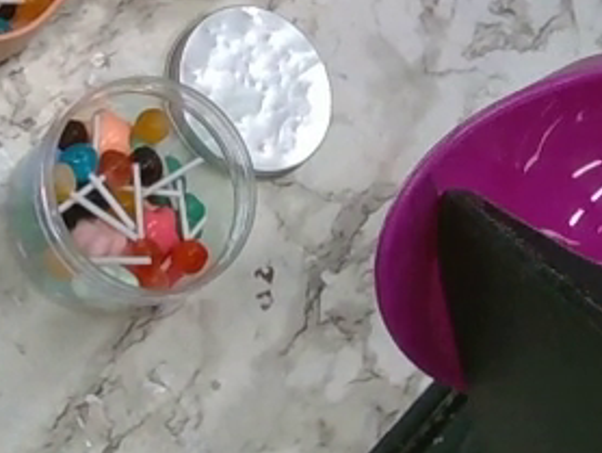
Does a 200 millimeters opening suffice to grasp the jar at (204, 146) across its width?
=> Yep.
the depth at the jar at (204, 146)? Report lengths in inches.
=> 14.7 inches.
